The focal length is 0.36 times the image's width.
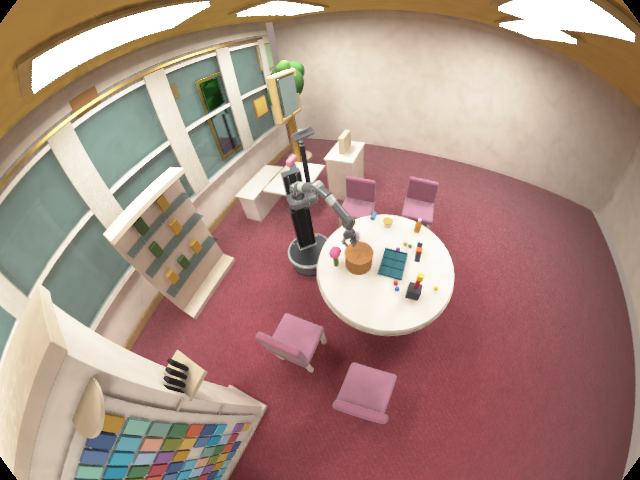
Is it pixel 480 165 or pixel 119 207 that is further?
pixel 480 165

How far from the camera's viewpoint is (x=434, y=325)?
95.44 inches

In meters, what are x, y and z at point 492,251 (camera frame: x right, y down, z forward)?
(2.704, 0.180, 2.954)

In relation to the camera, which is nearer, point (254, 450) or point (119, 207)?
point (254, 450)

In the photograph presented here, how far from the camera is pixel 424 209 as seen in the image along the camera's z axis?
299.3cm

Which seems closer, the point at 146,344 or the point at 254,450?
the point at 254,450

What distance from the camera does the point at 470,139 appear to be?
4093 mm

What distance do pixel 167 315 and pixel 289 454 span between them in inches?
100.47

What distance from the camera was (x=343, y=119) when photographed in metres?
5.125

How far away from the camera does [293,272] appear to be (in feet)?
10.404

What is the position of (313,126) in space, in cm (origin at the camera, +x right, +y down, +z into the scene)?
(-17.0, -296.4, 559.1)

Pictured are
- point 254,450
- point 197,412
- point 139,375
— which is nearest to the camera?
point 139,375

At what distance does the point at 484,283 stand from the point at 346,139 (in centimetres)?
297.9

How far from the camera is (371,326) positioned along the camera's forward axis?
182.1 cm

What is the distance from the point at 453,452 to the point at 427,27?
20.963ft

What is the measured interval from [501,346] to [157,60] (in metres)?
5.696

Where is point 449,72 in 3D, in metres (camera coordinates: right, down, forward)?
(2.561, -3.313, 3.261)

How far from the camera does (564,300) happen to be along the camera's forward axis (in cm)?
211.8

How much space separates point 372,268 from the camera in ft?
7.201

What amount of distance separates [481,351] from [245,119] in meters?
5.123

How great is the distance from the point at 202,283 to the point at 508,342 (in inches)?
168.68

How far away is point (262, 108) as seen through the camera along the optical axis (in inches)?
162.02

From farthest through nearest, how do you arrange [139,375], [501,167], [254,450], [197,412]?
[501,167], [254,450], [197,412], [139,375]
